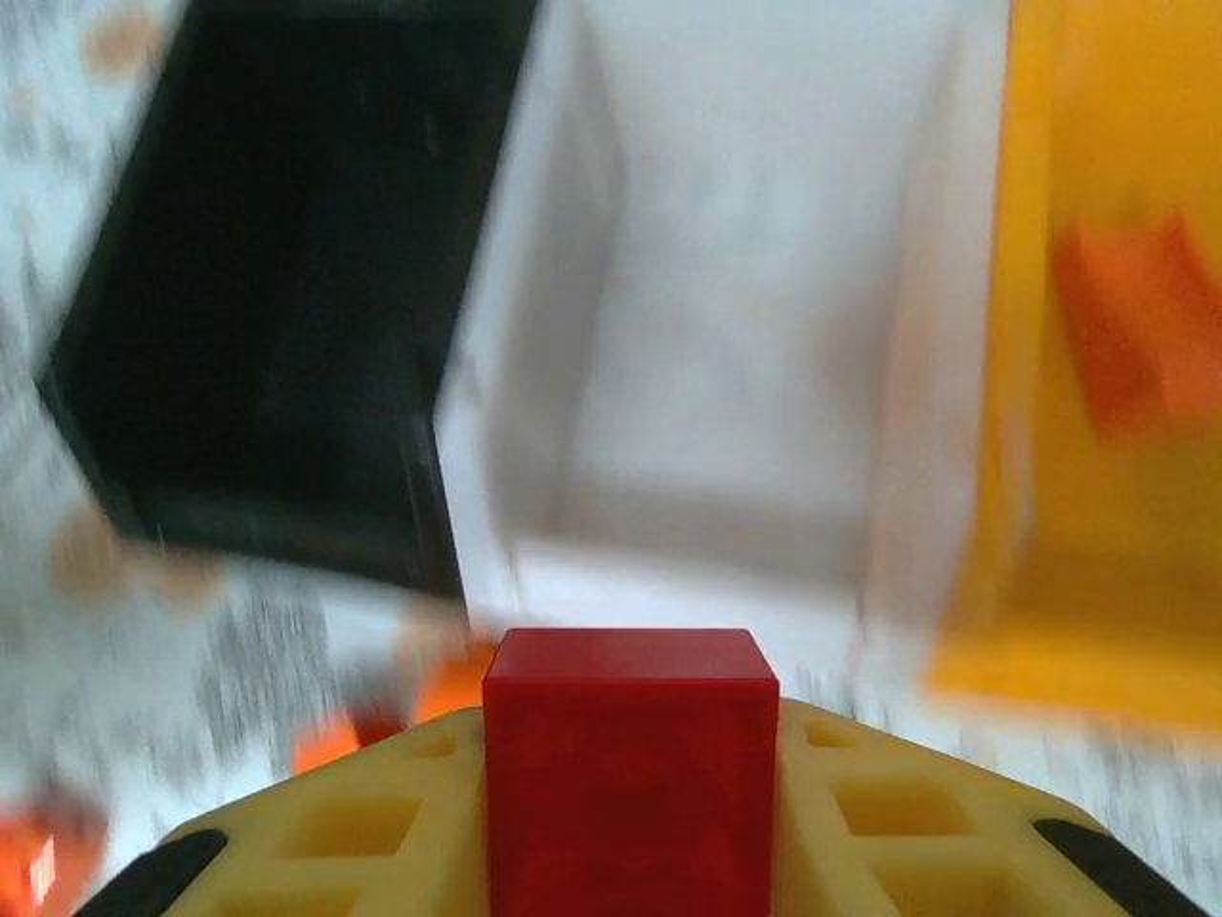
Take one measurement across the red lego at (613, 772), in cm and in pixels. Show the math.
Real size ~ 2.8 cm
Opposite edges: (487, 772), (774, 772)
Size in the image = 774 - 487 = 287 px
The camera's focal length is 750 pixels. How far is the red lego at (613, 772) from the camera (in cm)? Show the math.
Depth = focal length * real size / size in the image = 750 * 2.8 / 287 = 7.3 cm
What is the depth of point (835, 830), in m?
0.063
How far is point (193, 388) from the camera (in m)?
0.245
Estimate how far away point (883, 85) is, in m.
0.216
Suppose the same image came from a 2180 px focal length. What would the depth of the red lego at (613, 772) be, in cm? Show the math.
Depth = focal length * real size / size in the image = 2180 * 2.8 / 287 = 21.3 cm
